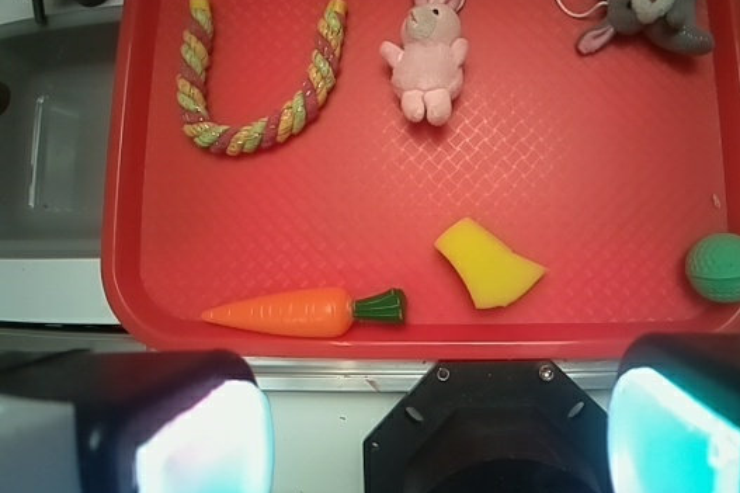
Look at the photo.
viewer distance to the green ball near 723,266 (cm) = 25
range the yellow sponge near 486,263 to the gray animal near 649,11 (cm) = 17
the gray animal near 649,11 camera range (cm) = 26
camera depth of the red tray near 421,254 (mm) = 278
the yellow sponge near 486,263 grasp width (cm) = 3
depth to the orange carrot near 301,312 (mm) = 259
